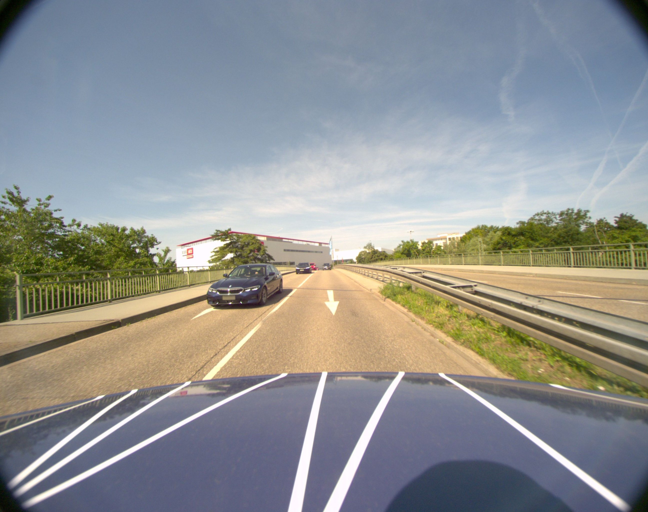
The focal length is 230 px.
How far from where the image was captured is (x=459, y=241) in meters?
69.5

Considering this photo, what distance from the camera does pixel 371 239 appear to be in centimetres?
7421

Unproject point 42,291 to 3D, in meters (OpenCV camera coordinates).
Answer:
(-9.43, 1.09, 7.59)

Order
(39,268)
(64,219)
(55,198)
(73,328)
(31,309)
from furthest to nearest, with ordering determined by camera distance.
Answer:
(64,219) > (55,198) > (39,268) > (31,309) > (73,328)

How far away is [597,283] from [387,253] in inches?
2241

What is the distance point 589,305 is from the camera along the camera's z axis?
20.8ft

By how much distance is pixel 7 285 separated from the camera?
276 inches

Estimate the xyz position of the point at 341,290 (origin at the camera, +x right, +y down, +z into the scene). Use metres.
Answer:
(0.88, 1.72, 12.20)

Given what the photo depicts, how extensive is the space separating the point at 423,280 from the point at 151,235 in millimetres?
64733

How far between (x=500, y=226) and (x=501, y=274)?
250 feet

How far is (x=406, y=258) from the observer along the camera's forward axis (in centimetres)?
4704

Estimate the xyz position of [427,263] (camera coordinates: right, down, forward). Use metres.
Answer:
(13.95, 0.67, 31.02)

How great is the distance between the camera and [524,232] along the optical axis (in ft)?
71.1

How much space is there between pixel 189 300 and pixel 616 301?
47.3ft

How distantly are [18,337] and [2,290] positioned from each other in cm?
355

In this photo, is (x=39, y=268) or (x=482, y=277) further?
(x=482, y=277)

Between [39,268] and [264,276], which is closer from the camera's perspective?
[264,276]

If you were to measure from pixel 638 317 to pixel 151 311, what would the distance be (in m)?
12.8

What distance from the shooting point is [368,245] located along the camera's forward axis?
7258 centimetres

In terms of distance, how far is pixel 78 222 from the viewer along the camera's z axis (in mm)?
14761

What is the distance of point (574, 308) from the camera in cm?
635

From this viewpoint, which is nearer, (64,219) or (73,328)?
(73,328)

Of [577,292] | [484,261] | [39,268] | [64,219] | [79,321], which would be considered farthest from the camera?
[484,261]
